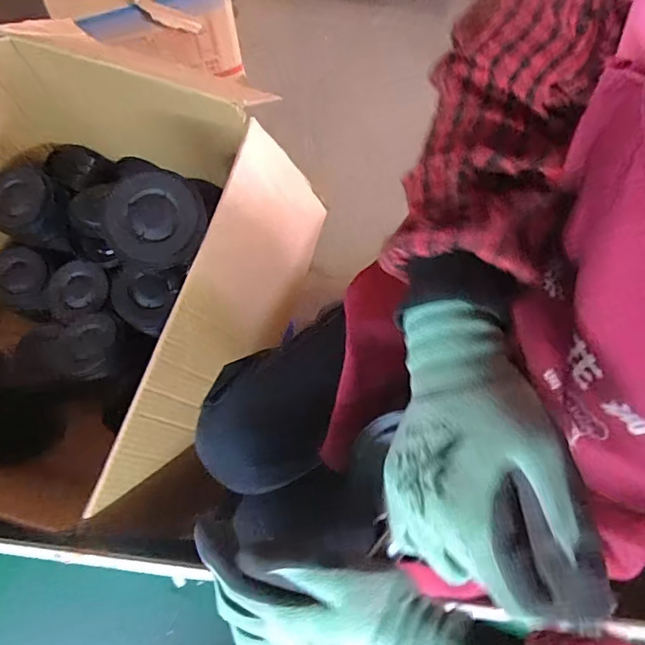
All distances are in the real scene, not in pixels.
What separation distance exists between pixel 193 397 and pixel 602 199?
527 millimetres

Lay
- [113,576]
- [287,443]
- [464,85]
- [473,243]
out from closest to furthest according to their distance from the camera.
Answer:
[473,243]
[464,85]
[287,443]
[113,576]

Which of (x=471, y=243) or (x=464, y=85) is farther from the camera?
(x=464, y=85)

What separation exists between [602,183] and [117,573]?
1.756 ft

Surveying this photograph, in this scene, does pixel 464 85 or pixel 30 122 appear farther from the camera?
pixel 30 122

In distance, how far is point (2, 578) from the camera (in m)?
0.489

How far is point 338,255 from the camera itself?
1.792 metres

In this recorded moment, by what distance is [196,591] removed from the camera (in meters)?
0.495

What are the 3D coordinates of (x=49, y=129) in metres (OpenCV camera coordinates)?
(-0.503, -0.356, 0.891)

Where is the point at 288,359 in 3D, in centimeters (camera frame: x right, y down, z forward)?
(-3.3, 3.6, 47.2)

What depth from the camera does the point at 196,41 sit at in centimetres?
133.6

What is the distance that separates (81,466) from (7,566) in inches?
15.72

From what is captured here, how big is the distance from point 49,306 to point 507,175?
32.11 inches

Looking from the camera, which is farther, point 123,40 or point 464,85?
point 123,40

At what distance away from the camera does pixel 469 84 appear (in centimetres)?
31.5

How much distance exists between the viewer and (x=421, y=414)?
255mm

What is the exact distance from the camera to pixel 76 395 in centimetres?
86.0

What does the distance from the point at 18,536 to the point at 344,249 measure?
1437 mm

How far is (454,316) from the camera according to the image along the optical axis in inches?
10.09

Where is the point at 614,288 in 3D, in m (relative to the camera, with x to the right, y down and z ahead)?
(0.133, -0.016, 0.230)

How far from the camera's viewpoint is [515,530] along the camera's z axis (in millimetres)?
219

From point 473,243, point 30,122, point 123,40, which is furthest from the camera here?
point 123,40

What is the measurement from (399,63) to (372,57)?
10.1 centimetres
